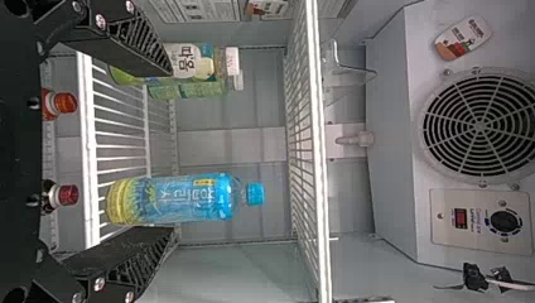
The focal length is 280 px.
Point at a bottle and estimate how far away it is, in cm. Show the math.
Pixel: (197, 198)
Endpoints: (106, 204), (263, 194)
Size in pixels = √((263 - 106)² + (204 - 194)²) = 157 px
Real size ≈ 20.8 cm
Depth = focal length · real size / size in pixels = 280 · 20.8 / 157 = 37.1 cm
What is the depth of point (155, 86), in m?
0.501
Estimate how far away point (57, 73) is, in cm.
64.6
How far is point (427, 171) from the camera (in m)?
0.477
